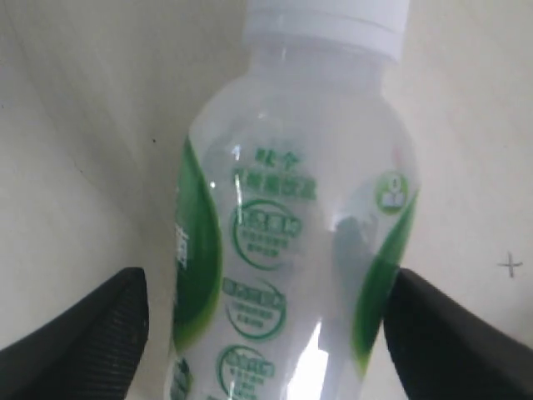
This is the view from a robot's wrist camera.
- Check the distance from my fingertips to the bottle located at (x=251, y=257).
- That's about 2.8 cm.
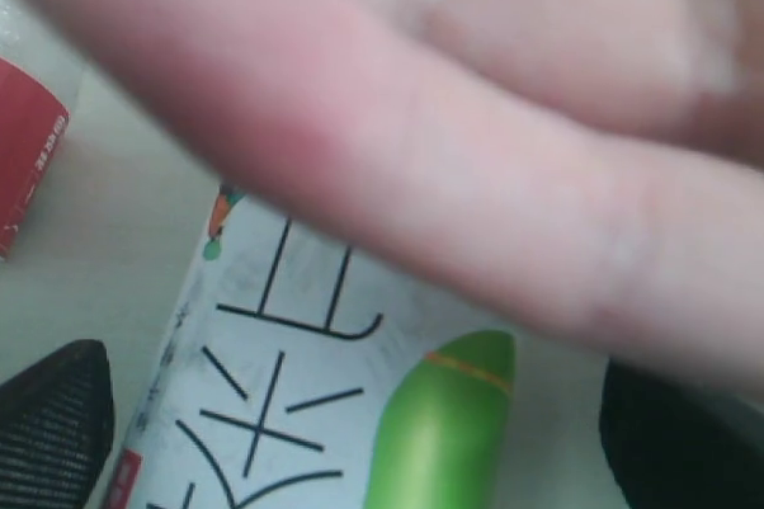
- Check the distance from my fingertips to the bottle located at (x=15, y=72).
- That's about 12.5 cm.
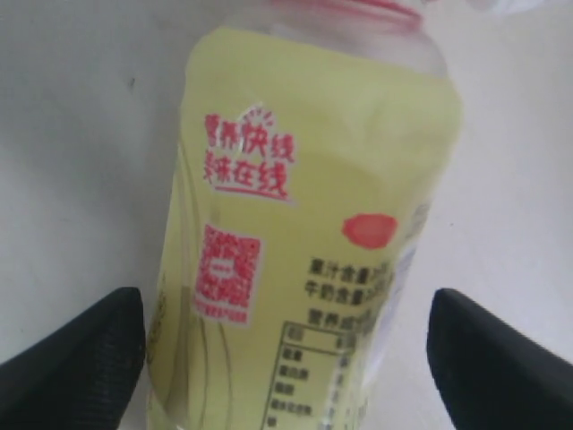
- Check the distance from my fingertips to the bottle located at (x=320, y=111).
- That's about 6.5 cm.
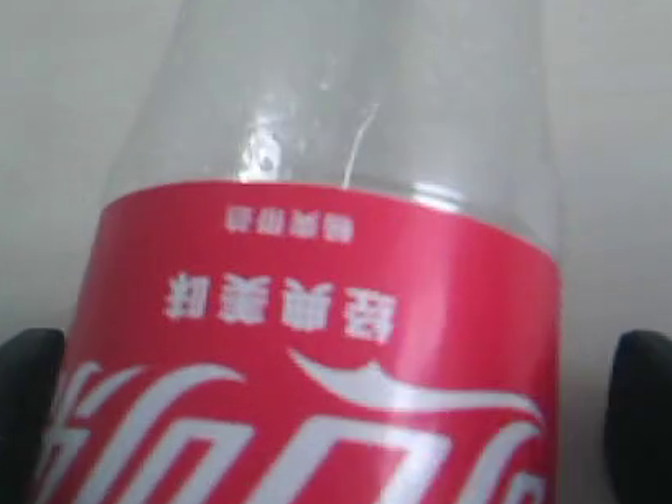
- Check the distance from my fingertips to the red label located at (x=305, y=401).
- That's about 4.2 cm.
